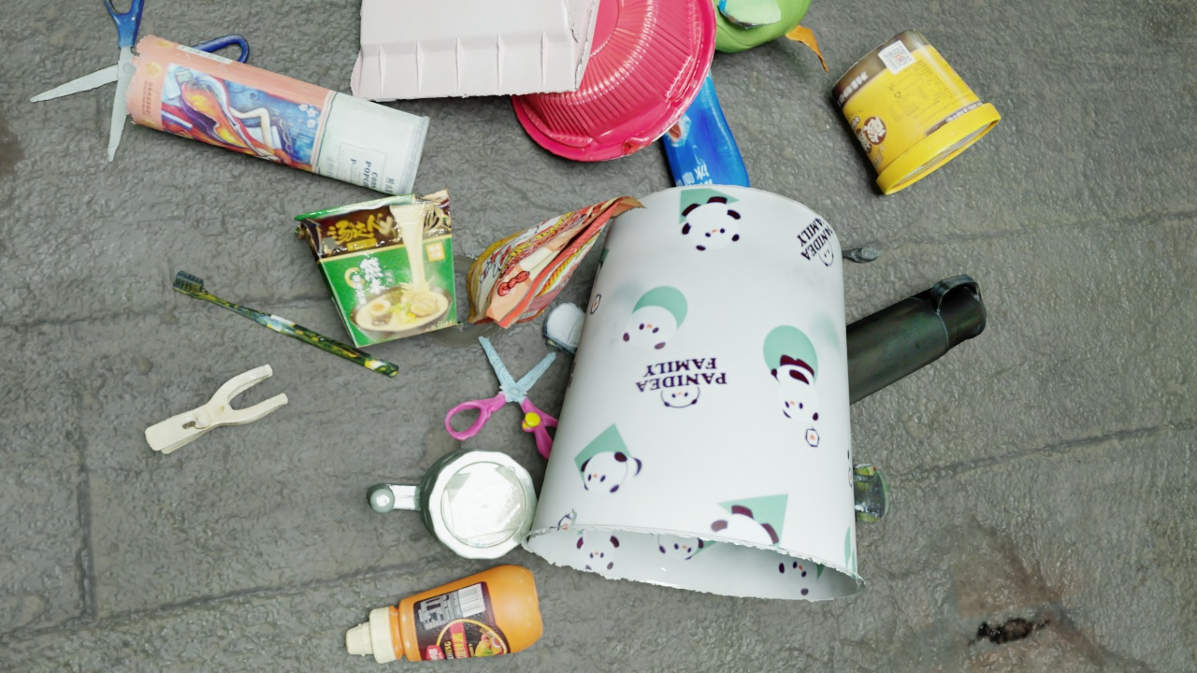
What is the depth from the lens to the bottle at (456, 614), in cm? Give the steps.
Opposite edges: (346, 642), (539, 604)
True size parallel to the image plane: about 15.3 cm
Size in the image = sqrt((539 - 346)^2 + (642 - 604)^2) = 197 px
Focal length: about 860 px
Depth = focal length * true size / size in the image = 860 * 15.3 / 197 = 66.8 cm
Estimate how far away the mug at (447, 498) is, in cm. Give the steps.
Opposite edges: (367, 501), (536, 501)
True size parallel to the image plane: about 12.9 cm
Size in the image = 536 - 367 = 169 px
Depth = focal length * true size / size in the image = 860 * 12.9 / 169 = 65.6 cm
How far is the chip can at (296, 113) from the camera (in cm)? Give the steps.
Opposite edges: (131, 76), (421, 159)
True size parallel to the image plane: about 23.8 cm
Size in the image = sqrt((421 - 131)^2 + (159 - 76)^2) = 302 px
Depth = focal length * true size / size in the image = 860 * 23.8 / 302 = 67.8 cm
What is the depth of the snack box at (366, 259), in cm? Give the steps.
Opposite edges: (296, 233), (449, 204)
True size parallel to the image plane: about 12.1 cm
Size in the image = sqrt((449 - 296)^2 + (233 - 204)^2) = 156 px
Depth = focal length * true size / size in the image = 860 * 12.1 / 156 = 66.7 cm
